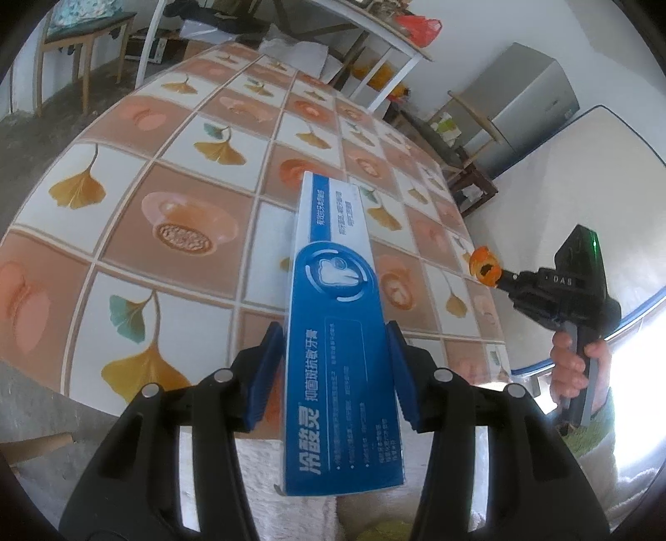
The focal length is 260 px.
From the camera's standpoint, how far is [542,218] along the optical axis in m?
1.303

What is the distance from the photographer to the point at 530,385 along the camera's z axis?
1.377 m

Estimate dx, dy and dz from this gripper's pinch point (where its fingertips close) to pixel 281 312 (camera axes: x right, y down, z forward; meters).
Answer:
(-0.035, -0.004, 0.031)

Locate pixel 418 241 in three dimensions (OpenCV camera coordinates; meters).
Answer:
(0.108, -0.031, 0.315)

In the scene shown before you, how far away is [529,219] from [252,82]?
1.835 m

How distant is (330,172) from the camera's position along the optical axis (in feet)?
0.937

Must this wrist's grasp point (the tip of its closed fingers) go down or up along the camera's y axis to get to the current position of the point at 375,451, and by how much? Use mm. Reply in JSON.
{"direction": "down", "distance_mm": 38}

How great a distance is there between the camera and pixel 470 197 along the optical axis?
151.1 cm

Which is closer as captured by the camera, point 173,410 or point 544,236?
point 173,410

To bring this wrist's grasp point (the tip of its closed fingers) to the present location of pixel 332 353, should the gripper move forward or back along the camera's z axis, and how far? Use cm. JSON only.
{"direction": "back", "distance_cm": 2.8}

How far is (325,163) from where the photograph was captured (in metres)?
0.291

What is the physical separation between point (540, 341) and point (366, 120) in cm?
152.7

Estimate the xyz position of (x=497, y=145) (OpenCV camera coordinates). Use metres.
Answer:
(1.326, -0.977, 1.606)

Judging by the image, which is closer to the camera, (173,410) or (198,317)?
(173,410)

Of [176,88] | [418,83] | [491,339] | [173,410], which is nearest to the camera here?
[173,410]

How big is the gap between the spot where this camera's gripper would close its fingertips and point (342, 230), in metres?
0.064

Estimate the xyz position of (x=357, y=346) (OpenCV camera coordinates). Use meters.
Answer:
(0.010, 0.036, 0.108)

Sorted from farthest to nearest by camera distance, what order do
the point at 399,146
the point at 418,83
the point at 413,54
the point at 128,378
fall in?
the point at 418,83 > the point at 413,54 > the point at 399,146 > the point at 128,378

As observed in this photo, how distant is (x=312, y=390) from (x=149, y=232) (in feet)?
0.448

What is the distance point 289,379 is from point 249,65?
1.734 ft

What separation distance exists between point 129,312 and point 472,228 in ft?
6.906

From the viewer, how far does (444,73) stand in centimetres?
166.5

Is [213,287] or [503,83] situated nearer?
[213,287]

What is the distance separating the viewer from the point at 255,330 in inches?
5.73

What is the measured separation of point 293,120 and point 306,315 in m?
0.306

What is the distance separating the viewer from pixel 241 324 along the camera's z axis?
0.142 metres

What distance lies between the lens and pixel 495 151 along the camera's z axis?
1.655m
